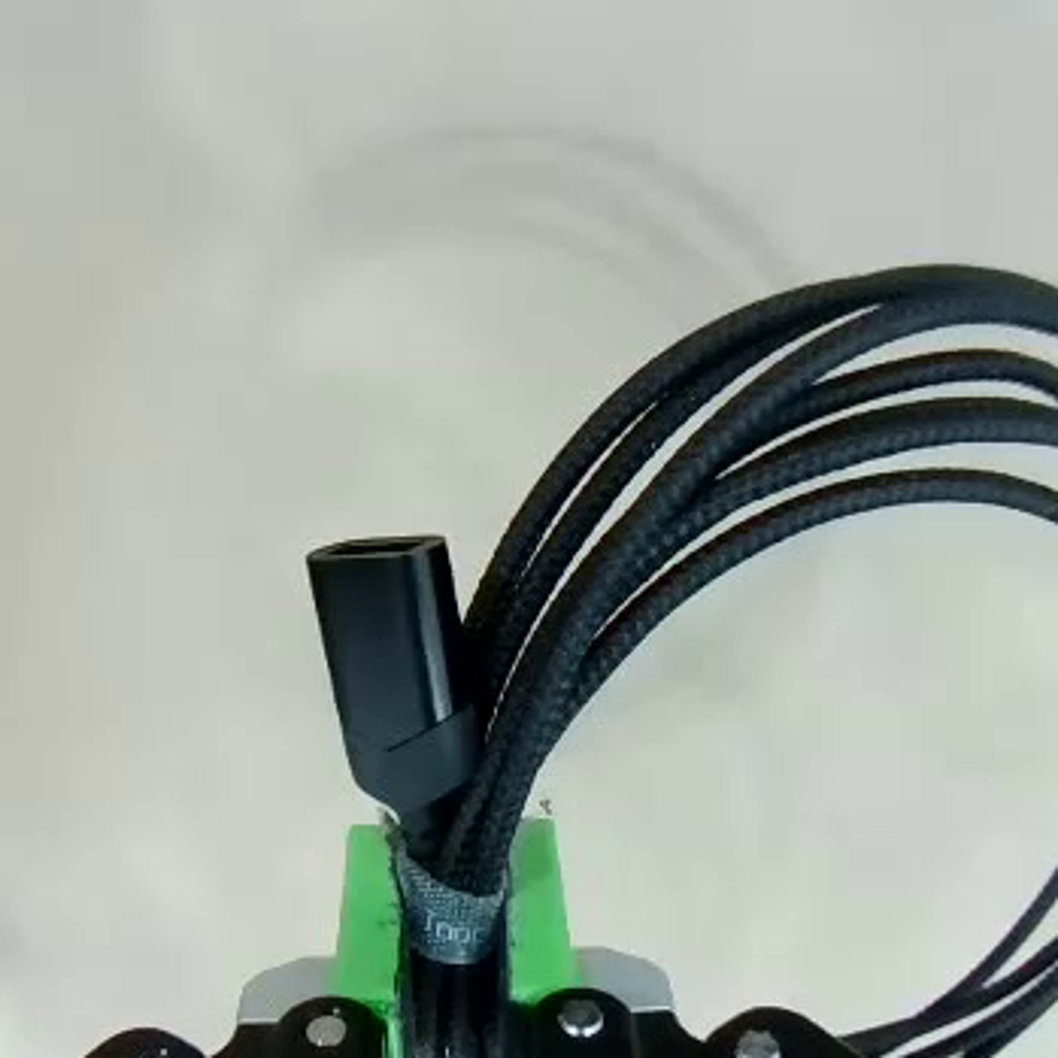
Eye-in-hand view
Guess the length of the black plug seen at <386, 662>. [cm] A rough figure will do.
That's around 4 centimeters.
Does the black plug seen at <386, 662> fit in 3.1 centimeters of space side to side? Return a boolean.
true
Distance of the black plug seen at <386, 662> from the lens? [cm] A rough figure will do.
Roughly 13 centimeters from the viewpoint.
